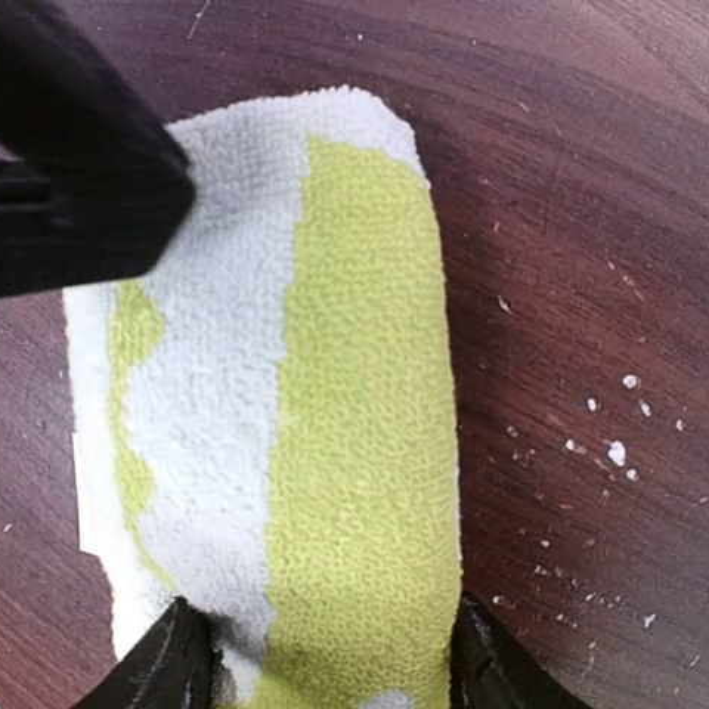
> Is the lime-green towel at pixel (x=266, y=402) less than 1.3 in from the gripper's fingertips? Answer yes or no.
no
